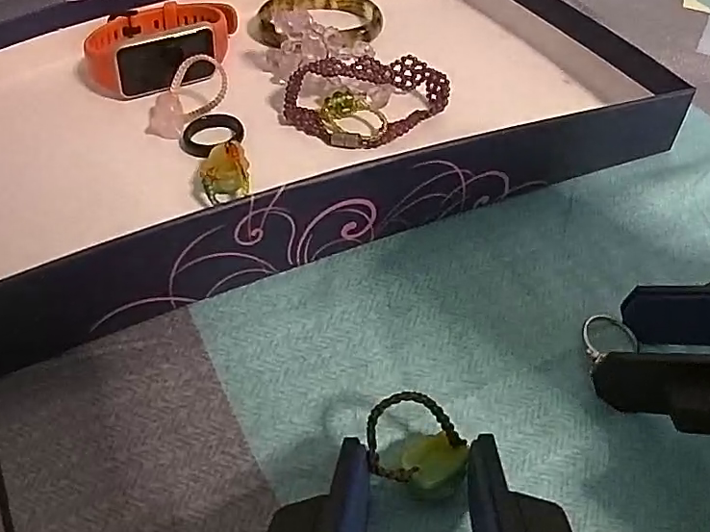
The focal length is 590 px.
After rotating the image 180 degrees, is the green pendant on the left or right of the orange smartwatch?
left

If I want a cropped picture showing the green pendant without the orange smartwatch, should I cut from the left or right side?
left

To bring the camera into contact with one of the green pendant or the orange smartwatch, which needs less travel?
the green pendant

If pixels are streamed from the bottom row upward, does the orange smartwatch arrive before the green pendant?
no

